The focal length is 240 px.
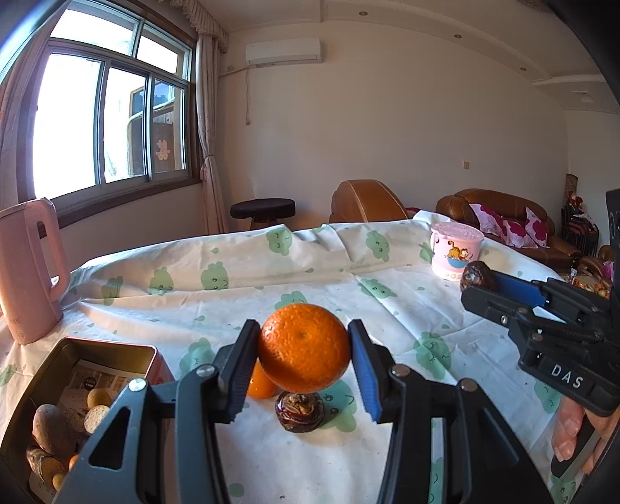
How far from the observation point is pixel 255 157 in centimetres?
231.0

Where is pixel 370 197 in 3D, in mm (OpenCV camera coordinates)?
(396, -399, 1324)

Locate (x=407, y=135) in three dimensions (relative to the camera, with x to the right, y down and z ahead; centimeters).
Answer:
(112.3, -139.1, 209.4)

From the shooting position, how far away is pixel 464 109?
184.4 cm

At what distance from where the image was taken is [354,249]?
1.331 ft

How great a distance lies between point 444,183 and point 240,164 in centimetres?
230.0

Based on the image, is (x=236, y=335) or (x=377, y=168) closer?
(x=236, y=335)

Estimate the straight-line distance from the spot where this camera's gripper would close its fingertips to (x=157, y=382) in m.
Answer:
0.13

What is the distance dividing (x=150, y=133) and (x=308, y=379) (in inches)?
77.88

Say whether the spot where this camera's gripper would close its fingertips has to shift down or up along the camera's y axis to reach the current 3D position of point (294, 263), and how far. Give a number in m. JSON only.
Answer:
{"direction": "up", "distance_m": 0.038}

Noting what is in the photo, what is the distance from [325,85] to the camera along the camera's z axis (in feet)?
6.40

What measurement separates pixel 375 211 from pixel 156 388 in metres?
1.33

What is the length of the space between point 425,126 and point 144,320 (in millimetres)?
2841

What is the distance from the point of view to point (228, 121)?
84.36 inches

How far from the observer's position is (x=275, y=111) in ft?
6.88

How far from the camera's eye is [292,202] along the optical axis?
81.50 inches

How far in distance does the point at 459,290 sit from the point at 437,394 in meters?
0.34

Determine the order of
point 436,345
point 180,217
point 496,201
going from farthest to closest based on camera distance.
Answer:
1. point 496,201
2. point 180,217
3. point 436,345

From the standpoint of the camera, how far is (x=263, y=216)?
2.01 meters

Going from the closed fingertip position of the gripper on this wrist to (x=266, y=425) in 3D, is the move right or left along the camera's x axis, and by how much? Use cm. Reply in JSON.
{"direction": "left", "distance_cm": 2.9}

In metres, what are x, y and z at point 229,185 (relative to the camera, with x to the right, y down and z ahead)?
(-0.809, -0.877, 2.428)

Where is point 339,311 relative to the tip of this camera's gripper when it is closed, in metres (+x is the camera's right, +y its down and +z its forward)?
(0.046, 0.023, 0.161)

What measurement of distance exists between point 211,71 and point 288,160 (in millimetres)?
1311

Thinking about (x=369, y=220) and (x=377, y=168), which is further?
(x=377, y=168)

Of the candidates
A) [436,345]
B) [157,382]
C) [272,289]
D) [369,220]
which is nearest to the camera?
[157,382]

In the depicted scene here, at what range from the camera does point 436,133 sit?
203.2 centimetres

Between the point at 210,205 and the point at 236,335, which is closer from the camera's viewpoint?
the point at 236,335
